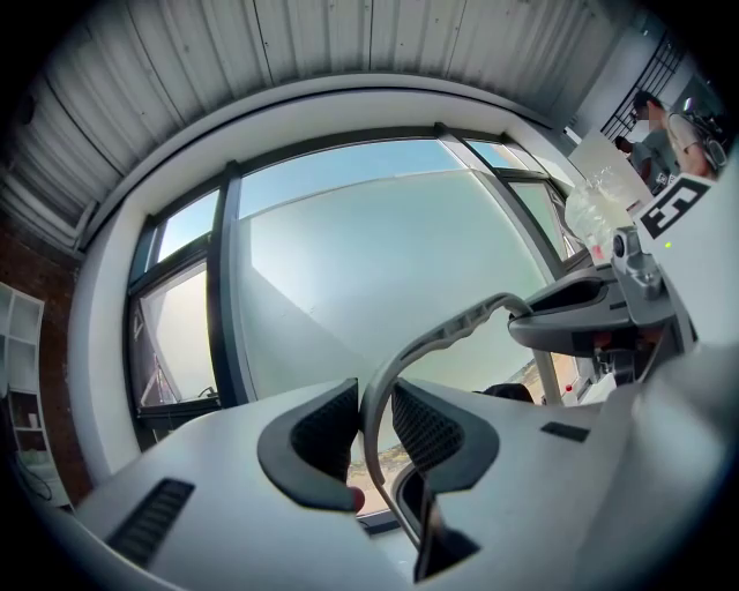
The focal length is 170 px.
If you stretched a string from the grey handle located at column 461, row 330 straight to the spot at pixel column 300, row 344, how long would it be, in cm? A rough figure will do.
Close to 65cm.
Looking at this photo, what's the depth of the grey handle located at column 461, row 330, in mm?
Somewhere near 117mm.
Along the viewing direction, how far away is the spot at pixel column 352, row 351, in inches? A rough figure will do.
Maybe 25in.
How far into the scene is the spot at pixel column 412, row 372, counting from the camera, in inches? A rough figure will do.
Maybe 24in.
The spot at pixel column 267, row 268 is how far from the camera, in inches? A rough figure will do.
The camera is 29in from the spot at pixel column 267, row 268.
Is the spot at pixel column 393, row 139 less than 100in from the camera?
Yep
